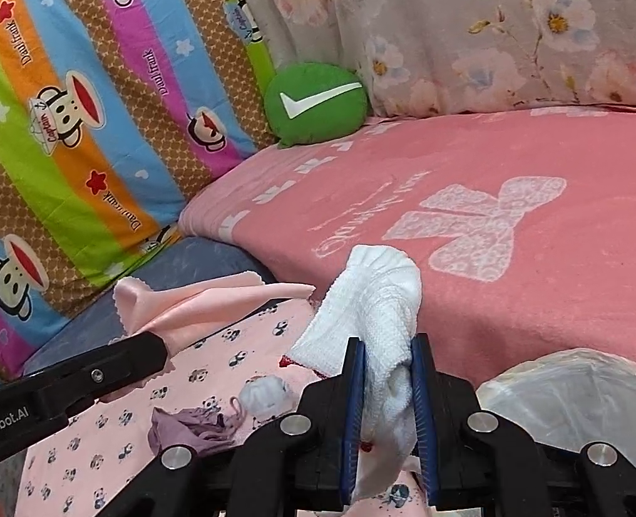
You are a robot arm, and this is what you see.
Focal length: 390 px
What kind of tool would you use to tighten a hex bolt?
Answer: a wrench
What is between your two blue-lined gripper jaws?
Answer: a white cloth item
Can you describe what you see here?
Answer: Black grippers hold pieces of cloth in front of a pink-covered surface, with a round green cushion, colorful striped cartoon fabric and a floral fabric behind.
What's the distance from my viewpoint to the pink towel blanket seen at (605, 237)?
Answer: About 37.0cm from the camera.
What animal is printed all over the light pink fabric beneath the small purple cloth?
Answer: panda
